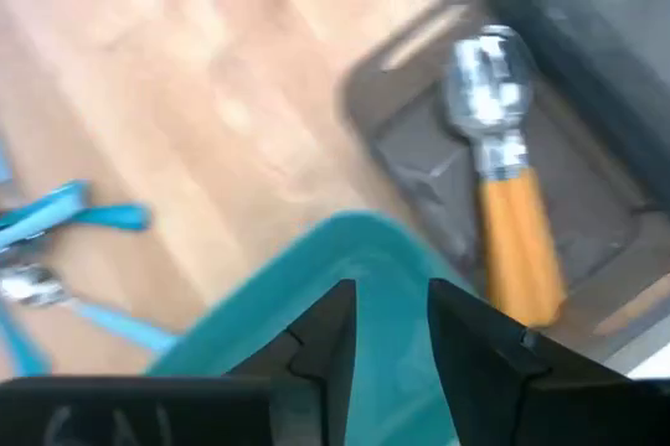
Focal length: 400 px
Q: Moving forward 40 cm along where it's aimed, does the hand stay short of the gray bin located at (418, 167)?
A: No
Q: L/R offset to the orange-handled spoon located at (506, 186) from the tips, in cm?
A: 9.2 right
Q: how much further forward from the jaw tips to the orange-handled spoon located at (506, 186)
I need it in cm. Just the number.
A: 16.3
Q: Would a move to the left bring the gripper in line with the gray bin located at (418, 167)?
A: No
